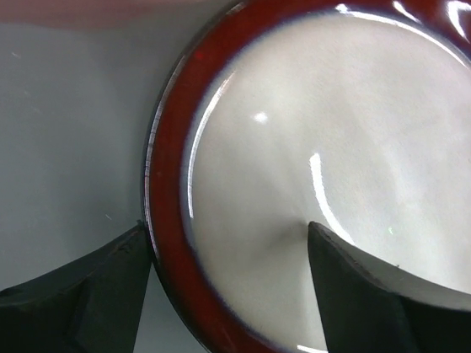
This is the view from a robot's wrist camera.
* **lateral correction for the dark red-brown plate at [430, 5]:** Right.
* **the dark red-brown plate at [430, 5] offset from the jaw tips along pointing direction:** 0.09 m.
